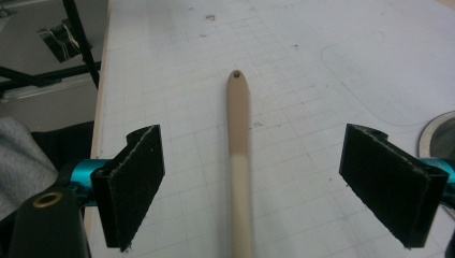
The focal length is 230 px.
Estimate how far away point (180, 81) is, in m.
0.288
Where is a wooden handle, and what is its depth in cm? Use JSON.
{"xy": [237, 86], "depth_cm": 25.0}
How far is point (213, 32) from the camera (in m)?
0.353
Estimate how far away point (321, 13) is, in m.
0.362
